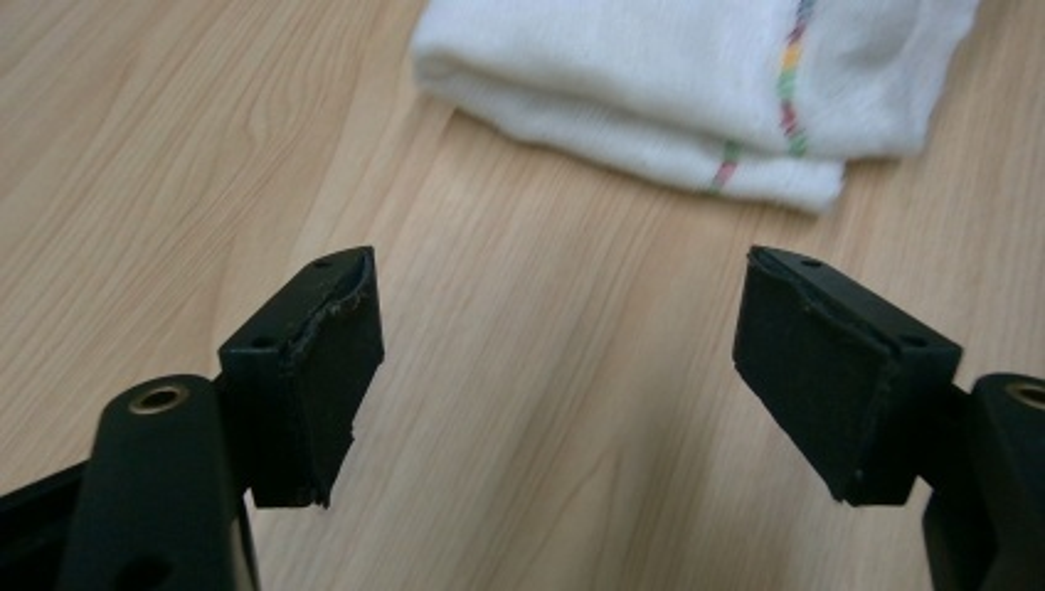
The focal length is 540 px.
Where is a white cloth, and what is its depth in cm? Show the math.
Pixel: (715, 94)
Endpoints: (457, 105), (932, 105)
Span in pixels = 932 − 457 = 475 px
True span ≈ 13.5 cm
Distance from the camera = focal length × true span / span in pixels = 540 × 13.5 / 475 = 15.3 cm
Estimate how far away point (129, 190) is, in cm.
18.7
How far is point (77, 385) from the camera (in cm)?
15.9
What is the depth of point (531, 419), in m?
0.136
